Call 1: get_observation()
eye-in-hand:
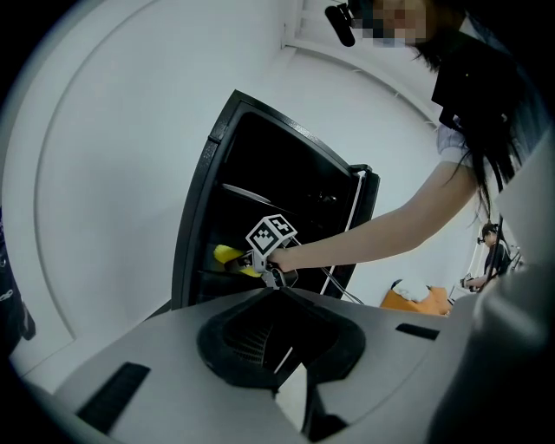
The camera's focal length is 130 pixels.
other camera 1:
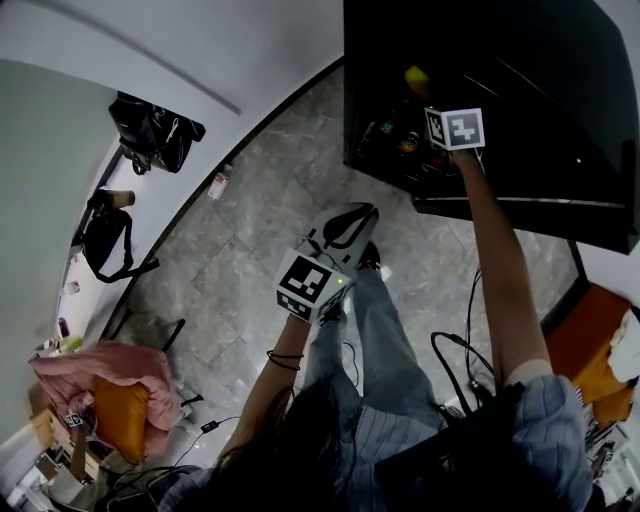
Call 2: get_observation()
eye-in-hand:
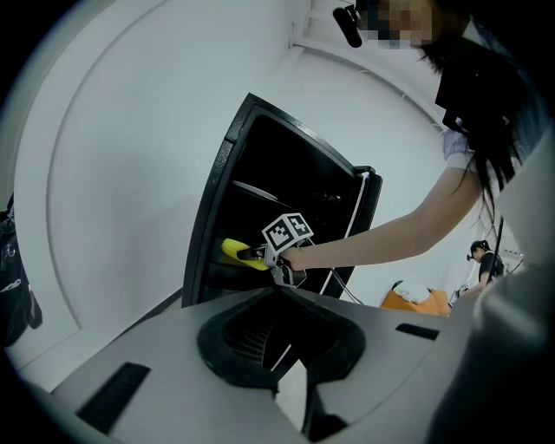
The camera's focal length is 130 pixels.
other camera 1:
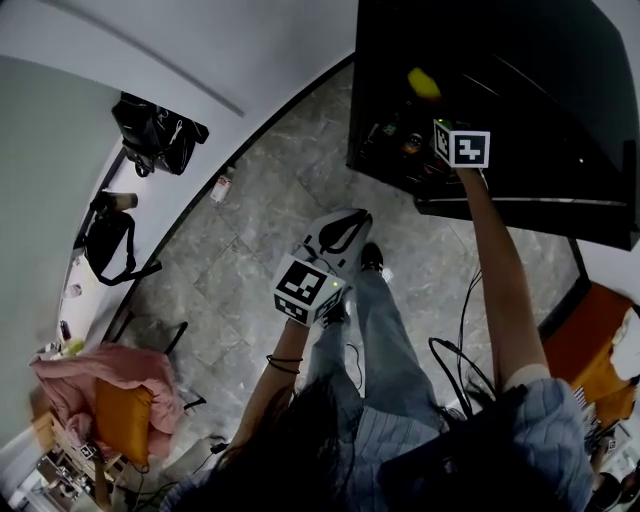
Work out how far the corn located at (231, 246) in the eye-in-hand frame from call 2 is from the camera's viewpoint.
about 37.4cm
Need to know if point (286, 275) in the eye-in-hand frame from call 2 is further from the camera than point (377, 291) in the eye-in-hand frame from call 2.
no
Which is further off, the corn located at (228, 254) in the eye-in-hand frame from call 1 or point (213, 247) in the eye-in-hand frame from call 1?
point (213, 247) in the eye-in-hand frame from call 1
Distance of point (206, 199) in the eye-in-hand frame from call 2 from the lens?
about 20.2cm
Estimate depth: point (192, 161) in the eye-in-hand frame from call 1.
about 51.0cm
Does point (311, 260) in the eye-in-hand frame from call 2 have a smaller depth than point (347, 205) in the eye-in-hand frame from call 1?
yes
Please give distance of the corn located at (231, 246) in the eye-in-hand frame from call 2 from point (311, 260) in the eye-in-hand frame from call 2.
about 23.6cm
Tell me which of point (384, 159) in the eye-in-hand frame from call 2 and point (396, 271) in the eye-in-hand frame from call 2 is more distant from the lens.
point (396, 271) in the eye-in-hand frame from call 2
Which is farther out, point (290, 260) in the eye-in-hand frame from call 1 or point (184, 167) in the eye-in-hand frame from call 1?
point (184, 167) in the eye-in-hand frame from call 1
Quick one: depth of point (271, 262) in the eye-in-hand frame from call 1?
about 29.5cm
